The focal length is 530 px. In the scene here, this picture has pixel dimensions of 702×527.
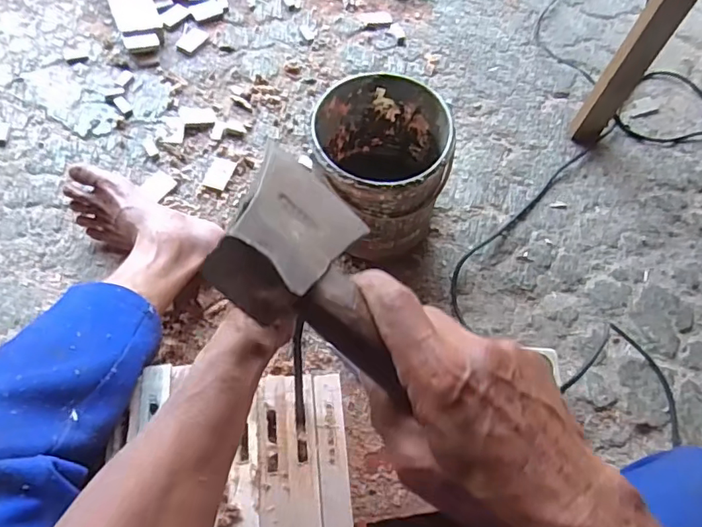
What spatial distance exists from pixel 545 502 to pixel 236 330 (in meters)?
0.217

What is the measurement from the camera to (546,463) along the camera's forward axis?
0.763 feet

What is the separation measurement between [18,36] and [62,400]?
2.525ft

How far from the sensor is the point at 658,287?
776mm

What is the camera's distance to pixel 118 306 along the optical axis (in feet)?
1.816

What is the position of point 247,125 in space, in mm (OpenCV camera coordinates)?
(-172, -227, 876)

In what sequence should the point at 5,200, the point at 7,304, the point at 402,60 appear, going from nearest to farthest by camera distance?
the point at 7,304
the point at 5,200
the point at 402,60

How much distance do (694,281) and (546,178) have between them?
0.846 feet

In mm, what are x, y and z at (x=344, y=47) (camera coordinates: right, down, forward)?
(-12, -393, 969)

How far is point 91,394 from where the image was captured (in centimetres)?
47.5

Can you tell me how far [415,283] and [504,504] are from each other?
0.537 meters

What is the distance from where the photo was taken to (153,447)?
0.294 metres

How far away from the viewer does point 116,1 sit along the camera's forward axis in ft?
3.125

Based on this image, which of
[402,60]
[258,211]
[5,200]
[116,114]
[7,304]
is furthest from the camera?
[402,60]

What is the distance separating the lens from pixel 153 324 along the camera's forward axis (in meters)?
0.579

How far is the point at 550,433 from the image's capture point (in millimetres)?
241

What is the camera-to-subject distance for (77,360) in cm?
48.1

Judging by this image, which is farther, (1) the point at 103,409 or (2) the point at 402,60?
(2) the point at 402,60

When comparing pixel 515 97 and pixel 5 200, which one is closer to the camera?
pixel 5 200

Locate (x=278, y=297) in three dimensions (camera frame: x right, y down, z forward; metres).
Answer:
(-0.034, 0.016, 0.247)

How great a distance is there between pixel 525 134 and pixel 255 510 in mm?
711

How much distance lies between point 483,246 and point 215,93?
1.689 ft

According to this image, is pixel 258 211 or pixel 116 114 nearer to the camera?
pixel 258 211
